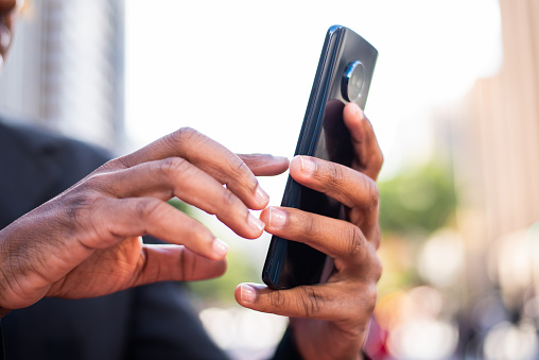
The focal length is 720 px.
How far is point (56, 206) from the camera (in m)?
0.353
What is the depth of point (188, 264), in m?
0.446
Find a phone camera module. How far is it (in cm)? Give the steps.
Pixel: (352, 81)
Endpoints: (349, 100), (357, 61)
Apparent size = sqrt((357 - 349)^2 + (100 - 61)^2) = 40 px
Actual size ≈ 2.4 cm
Distance from the camera = focal length * actual size / apparent size = 720 * 2.4 / 40 = 43.2 cm
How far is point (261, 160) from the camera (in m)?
0.394
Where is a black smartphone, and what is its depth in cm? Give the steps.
Pixel: (324, 144)
Endpoints: (285, 287), (353, 32)
Apparent size = sqrt((353 - 285)^2 + (287 - 32)^2) = 264 px
Actual size ≈ 15.1 cm
Distance from the camera = focal length * actual size / apparent size = 720 * 15.1 / 264 = 41.2 cm
